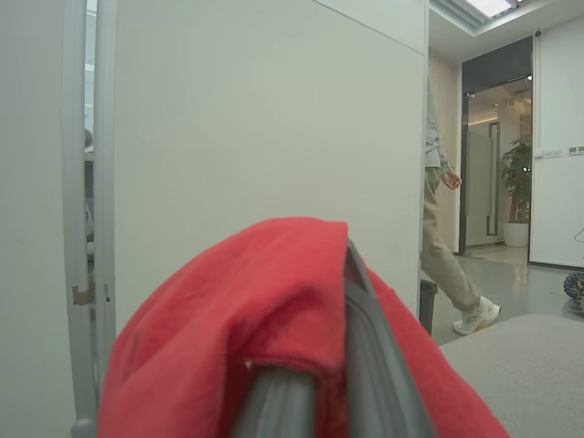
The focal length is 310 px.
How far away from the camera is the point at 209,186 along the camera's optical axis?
2.402ft

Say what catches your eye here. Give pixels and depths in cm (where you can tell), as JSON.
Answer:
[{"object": "person", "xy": [443, 256]}, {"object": "wall", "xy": [263, 120], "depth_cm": 79.7}]

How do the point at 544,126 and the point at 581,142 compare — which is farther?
the point at 544,126

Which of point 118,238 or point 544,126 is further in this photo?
point 544,126

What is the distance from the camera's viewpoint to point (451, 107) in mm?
4166

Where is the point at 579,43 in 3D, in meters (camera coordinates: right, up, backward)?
(3.184, 1.963, -2.994)

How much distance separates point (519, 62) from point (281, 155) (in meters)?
4.422

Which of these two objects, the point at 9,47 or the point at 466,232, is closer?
the point at 9,47

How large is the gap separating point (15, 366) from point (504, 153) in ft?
16.113

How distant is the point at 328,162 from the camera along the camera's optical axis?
2.971ft

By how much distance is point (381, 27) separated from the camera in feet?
3.328

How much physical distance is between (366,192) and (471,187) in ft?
12.205

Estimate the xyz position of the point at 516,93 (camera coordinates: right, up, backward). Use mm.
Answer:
(3010, 1690, -3788)

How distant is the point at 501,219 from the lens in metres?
3.959

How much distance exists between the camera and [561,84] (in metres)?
3.152

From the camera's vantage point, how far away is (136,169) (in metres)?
0.657

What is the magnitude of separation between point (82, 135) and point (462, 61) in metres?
5.098

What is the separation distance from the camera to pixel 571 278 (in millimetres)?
1999
